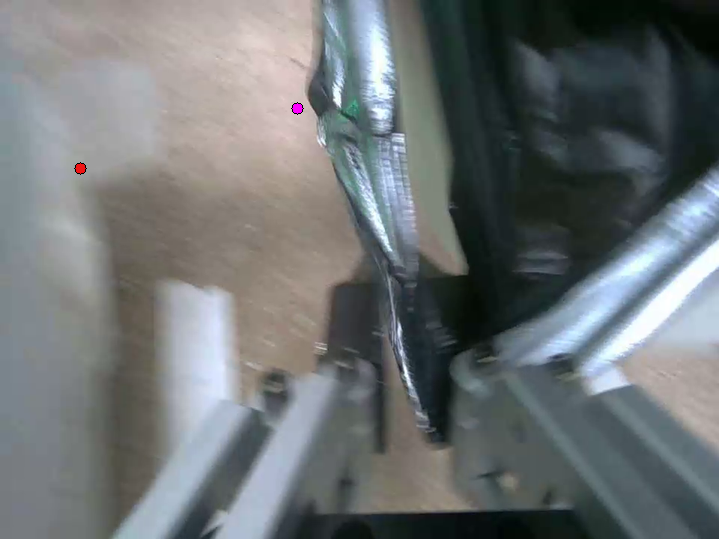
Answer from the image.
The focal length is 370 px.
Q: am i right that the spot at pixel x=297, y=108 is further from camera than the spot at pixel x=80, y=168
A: yes
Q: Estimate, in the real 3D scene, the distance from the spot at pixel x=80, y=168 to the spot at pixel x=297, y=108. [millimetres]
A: A string stretched from the spot at pixel x=80, y=168 to the spot at pixel x=297, y=108 would measure 247 millimeters.
